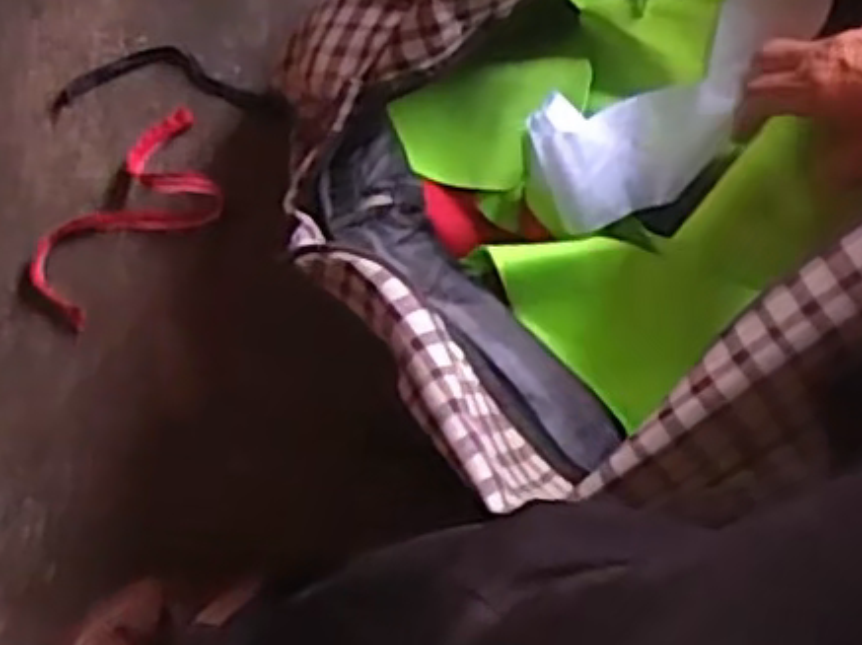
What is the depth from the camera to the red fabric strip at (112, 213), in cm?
72.2
